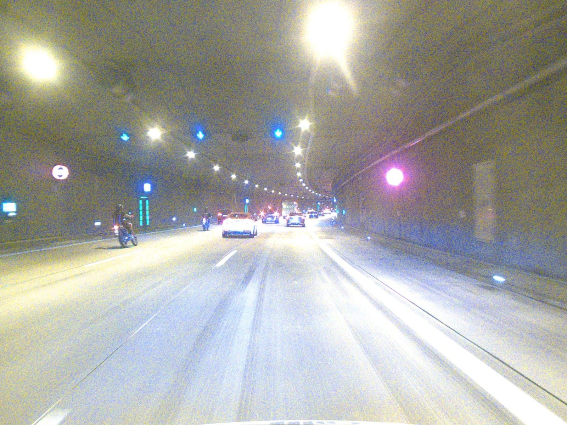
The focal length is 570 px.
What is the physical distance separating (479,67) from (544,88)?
10.6 ft

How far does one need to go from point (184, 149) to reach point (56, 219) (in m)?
9.63

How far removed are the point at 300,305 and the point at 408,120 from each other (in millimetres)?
14475

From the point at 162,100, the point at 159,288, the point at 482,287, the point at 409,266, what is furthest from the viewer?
the point at 162,100

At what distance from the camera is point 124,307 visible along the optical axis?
349 inches

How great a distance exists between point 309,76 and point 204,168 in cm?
3030

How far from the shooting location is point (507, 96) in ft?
42.9

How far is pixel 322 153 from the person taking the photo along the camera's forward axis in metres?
38.7

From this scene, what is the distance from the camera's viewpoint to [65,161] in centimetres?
2771

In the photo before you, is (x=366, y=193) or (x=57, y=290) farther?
(x=366, y=193)

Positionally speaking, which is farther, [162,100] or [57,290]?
[162,100]

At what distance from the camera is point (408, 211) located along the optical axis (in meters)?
25.3

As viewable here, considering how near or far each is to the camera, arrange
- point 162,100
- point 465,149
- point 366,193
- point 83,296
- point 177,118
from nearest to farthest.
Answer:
point 83,296 < point 465,149 < point 162,100 < point 177,118 < point 366,193

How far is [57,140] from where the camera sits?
1032 inches

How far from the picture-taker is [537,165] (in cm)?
1246

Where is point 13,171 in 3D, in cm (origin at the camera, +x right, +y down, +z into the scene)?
(-1059, -152, 2242)

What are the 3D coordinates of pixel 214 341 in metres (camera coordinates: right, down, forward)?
(-0.80, 1.44, 6.70)

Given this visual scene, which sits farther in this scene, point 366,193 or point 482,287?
point 366,193

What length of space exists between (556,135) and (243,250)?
12.8 metres

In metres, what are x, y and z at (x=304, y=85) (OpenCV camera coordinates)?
(0.78, -4.34, 20.57)

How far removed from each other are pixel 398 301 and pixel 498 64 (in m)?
7.70

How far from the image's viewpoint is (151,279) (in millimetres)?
12377

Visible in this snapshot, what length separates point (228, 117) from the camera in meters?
24.2
